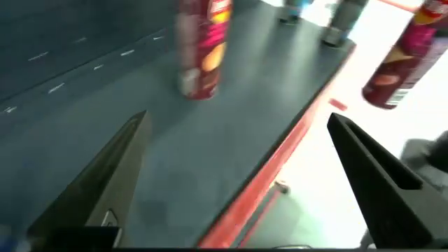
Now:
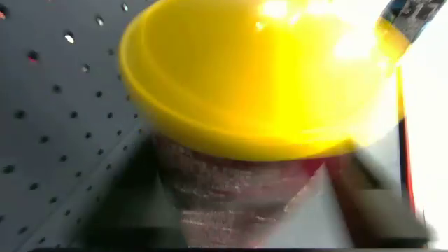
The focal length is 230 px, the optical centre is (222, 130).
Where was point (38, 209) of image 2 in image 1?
[120, 40]
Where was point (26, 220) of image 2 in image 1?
[116, 43]
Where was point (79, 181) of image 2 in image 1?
[137, 39]
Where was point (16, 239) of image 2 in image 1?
[110, 49]
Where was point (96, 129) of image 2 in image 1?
[151, 15]
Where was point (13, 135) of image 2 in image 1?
out of view
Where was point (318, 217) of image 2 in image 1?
[256, 93]
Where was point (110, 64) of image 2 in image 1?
out of view
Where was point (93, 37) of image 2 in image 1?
out of view
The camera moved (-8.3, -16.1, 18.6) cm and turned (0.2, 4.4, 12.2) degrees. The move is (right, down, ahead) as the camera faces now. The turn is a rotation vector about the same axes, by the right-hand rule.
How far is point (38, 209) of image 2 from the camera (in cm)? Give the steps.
In image 1: (120, 40)
Lens distortion: small
Corrected for the turn = (120, 40) rotated by (-0.2, -4.4, -12.2) degrees = (81, 64)
Shift in y = 64 − 209 = -145 px
Pixels from centre = 64 − 130 = -66 px
Depth = (focal length × move down − pixels from centre × move ahead) ÷ shift = (230 × (-16.1) − (-66) × 18.6) ÷ (-145) = (-3703 − (-1227.6)) ÷ (-145) = -2475.4 ÷ (-145) = 17.1 cm
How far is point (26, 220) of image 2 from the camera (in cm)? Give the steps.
In image 1: (116, 43)
Lens distortion: small
Corrected for the turn = (116, 43) rotated by (-0.2, -4.4, -12.2) degrees = (77, 67)
Shift in y = 67 − 220 = -153 px
Pixels from centre = 67 − 130 = -63 px
Depth = (focal length × move down − pixels from centre × move ahead) ÷ shift = (230 × (-16.1) − (-63) × 18.6) ÷ (-153) = (-3703 − (-1171.8)) ÷ (-153) = -2531.2 ÷ (-153) = 16.5 cm
